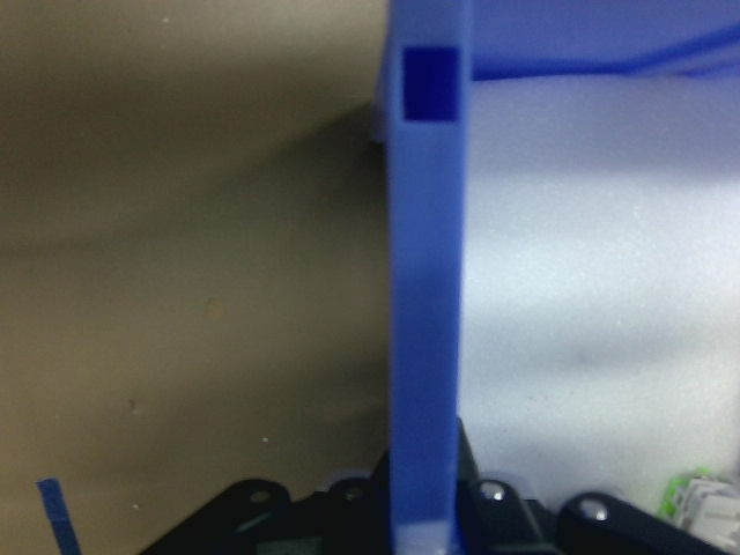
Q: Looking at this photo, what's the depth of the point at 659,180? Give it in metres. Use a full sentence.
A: Relative to the camera, the point at 659,180 sits at a depth of 0.213m.
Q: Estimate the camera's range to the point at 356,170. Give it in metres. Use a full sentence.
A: From the viewpoint of this photo, the point at 356,170 is 0.223m away.
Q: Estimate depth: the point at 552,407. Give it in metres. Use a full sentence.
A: The estimated depth of the point at 552,407 from the camera is 0.234m.
